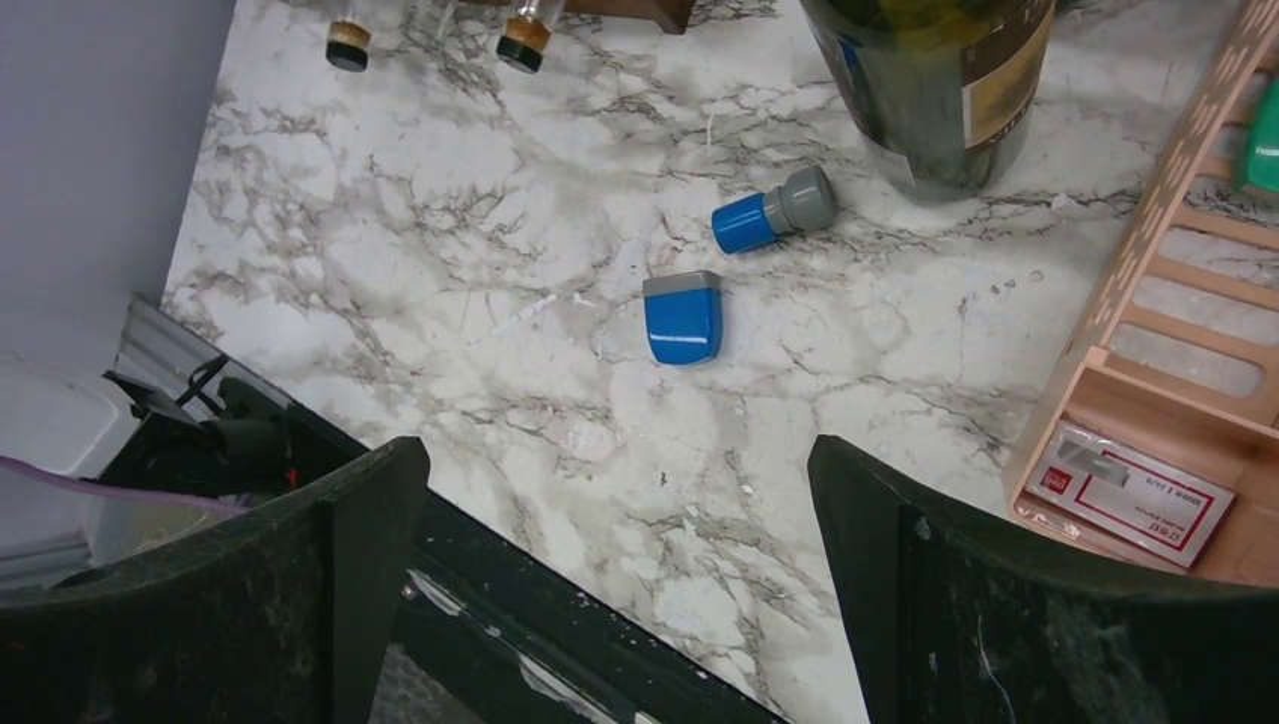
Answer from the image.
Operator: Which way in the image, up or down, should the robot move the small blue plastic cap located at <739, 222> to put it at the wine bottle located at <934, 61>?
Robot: up
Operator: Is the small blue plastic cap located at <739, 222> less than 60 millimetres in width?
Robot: yes
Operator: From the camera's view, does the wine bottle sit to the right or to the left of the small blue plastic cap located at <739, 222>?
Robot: right
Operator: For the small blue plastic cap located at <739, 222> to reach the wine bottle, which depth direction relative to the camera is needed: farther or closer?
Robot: closer
